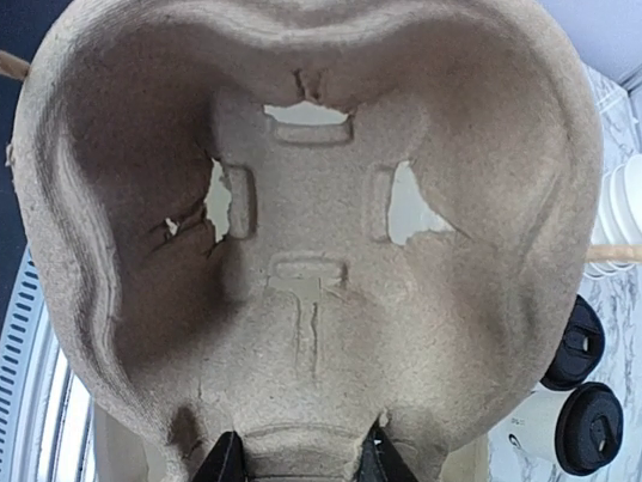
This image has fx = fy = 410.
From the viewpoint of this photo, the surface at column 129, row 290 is 7 centimeters away.
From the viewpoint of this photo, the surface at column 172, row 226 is 8 centimeters away.
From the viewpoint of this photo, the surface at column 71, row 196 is 6 centimeters away.
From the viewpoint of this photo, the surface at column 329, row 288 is 10 centimeters away.
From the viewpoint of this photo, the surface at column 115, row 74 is 6 centimeters away.
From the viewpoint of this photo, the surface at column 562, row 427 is 29 centimeters away.
